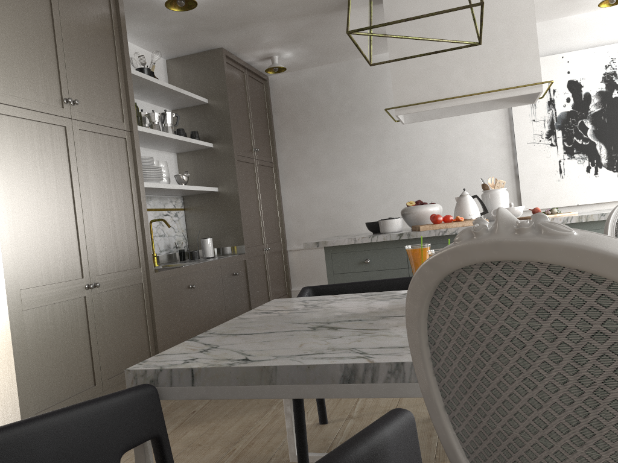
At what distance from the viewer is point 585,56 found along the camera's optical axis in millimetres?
4556

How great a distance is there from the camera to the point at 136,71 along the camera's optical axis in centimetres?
353

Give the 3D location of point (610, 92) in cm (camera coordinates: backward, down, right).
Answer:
(-451, -117, 254)

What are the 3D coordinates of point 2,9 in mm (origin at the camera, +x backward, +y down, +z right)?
(-2331, -966, -1336)

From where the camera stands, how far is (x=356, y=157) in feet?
17.1

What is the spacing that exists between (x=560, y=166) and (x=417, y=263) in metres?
3.78

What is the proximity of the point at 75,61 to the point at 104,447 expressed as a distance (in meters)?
2.36

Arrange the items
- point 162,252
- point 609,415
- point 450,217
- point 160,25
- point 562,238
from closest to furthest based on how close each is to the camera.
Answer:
point 562,238 → point 609,415 → point 450,217 → point 160,25 → point 162,252

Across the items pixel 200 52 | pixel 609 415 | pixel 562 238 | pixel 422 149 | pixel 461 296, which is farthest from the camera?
pixel 422 149

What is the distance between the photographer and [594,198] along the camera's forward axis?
458 cm

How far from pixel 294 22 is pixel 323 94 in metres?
1.27

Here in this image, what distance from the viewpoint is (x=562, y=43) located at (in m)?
4.64

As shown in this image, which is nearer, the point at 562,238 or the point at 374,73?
the point at 562,238

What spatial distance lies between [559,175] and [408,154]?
1.33 m

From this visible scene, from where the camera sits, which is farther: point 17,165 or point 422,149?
point 422,149

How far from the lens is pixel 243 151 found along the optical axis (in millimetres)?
4709

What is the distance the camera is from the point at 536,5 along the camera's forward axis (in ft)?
14.0

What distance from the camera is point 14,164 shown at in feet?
7.58

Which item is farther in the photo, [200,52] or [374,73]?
[374,73]

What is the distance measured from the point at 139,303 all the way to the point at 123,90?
4.05ft

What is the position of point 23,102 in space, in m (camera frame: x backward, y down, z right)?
(-2.38, -0.58, -1.27)

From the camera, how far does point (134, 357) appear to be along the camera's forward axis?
2960 mm

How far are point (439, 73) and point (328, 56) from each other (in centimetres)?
181
